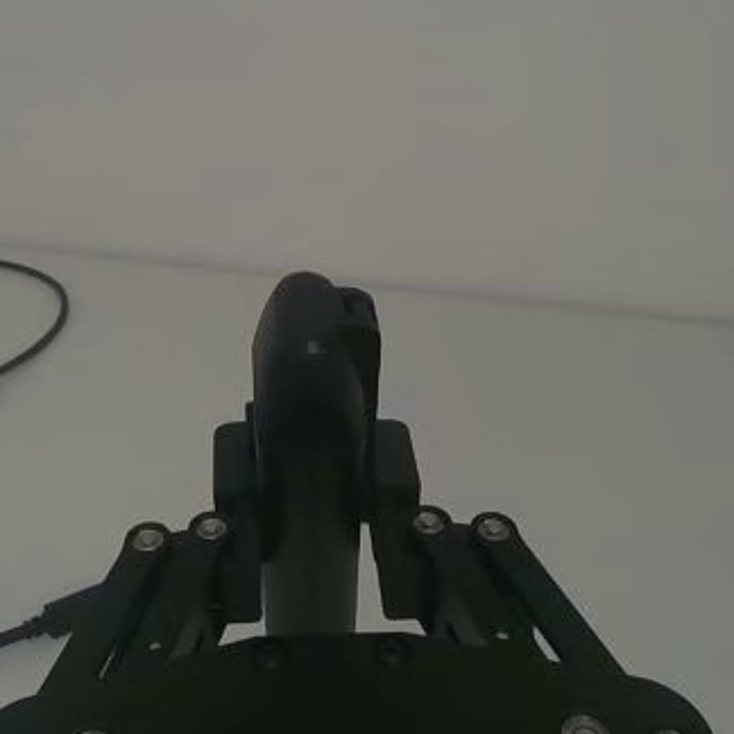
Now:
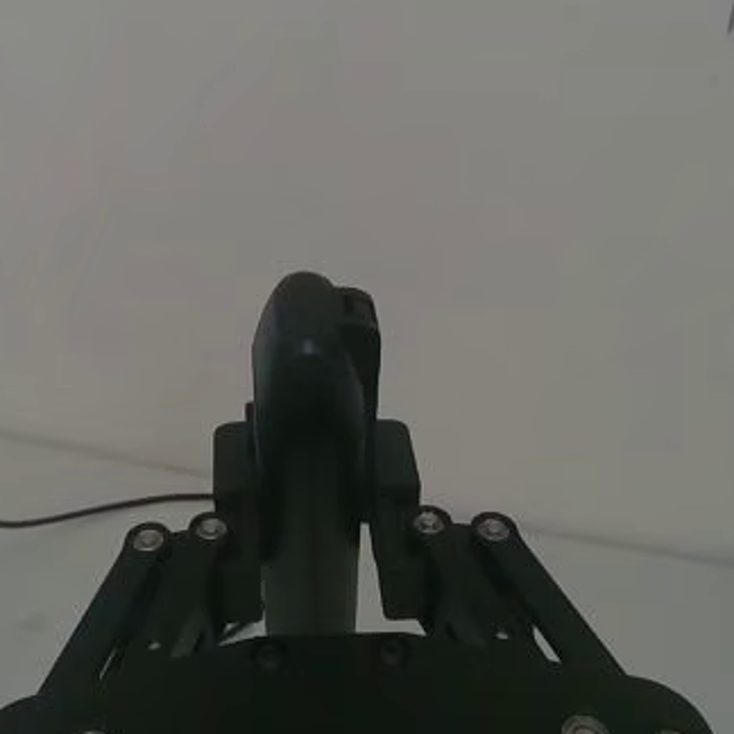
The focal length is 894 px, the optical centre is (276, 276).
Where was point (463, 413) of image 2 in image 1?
[242, 164]
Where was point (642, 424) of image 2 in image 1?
[408, 170]
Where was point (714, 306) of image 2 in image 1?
[478, 51]
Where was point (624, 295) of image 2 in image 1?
[398, 40]
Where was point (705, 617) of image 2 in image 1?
[455, 336]
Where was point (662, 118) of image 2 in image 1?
out of view
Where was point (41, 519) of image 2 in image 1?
out of view
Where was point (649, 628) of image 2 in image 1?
[407, 346]
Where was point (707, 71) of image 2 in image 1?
out of view
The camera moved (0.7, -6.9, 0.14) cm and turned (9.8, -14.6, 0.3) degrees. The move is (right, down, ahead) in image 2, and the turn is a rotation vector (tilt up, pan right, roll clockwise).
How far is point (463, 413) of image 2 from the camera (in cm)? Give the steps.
Same point in image 1: (242, 164)
Lens distortion: small
With the camera's turn undone = (242, 164) rotated by (-9.8, 14.6, -0.3) degrees = (473, 317)
Disparity in y = 317 - 413 = -96 px
Pixels from centre = 317 - 276 = 41 px
Depth = (focal length × move down - pixels from centre × move ahead) / disparity = (894 × (-6.9) - 41 × 0.14) / (-96) = (-6168.6 - 5.74) / (-96) = -6174.34 / (-96) = 64.3 cm
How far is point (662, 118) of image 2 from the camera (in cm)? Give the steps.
Same point in image 1: out of view, so can't triangulate
Estimated depth ≈ 51.2 cm
